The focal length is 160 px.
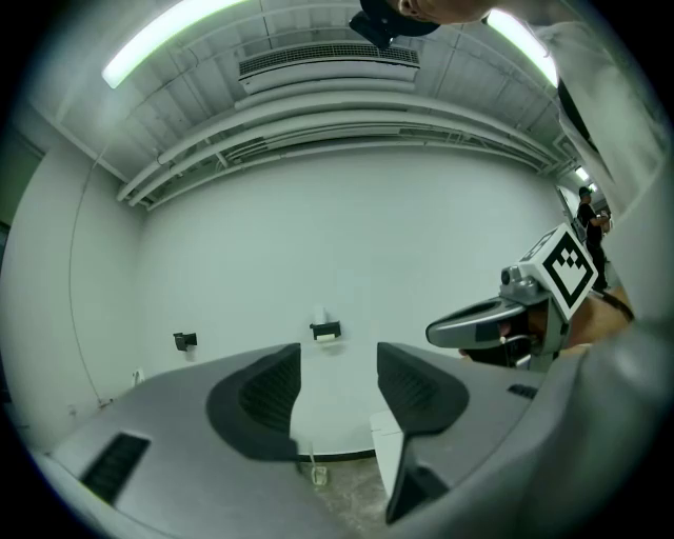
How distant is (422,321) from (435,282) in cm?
27.7

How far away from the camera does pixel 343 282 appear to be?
99.2 centimetres

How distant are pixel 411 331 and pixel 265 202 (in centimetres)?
139.9

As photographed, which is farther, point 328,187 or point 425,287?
point 328,187

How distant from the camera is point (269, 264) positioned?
3.373ft

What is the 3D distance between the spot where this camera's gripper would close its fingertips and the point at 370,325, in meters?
0.895

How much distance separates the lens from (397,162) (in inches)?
47.70

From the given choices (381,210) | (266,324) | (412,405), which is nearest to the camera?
(412,405)

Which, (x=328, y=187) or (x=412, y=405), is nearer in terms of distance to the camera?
(x=412, y=405)

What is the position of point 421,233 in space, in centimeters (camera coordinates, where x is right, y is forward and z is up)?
(60.8, 105.6, 25.3)

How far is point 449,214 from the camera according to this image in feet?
3.576

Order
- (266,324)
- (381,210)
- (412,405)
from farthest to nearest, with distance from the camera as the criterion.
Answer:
1. (381,210)
2. (266,324)
3. (412,405)

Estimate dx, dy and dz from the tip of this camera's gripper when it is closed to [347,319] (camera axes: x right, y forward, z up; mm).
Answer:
(49, 832, -262)

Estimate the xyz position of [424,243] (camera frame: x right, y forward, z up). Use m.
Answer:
(0.619, 1.038, 0.173)

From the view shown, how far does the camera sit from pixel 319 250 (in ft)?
3.419

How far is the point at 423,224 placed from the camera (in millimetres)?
1071

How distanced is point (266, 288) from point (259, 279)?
8.7 cm

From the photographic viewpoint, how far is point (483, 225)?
1067mm

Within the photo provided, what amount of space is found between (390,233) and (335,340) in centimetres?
79.6

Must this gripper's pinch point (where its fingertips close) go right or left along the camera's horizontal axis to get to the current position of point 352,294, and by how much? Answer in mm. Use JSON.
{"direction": "right", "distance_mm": 83}

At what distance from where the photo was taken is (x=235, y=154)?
110.4 cm

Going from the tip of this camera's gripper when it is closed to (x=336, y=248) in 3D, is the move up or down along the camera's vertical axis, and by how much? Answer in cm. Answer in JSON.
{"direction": "up", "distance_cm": 18.0}

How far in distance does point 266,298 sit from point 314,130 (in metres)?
1.381

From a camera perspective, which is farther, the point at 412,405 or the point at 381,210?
the point at 381,210

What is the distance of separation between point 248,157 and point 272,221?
79.0 cm

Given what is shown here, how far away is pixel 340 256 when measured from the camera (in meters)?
1.030

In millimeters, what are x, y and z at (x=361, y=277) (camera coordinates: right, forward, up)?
(153, 996, -59)
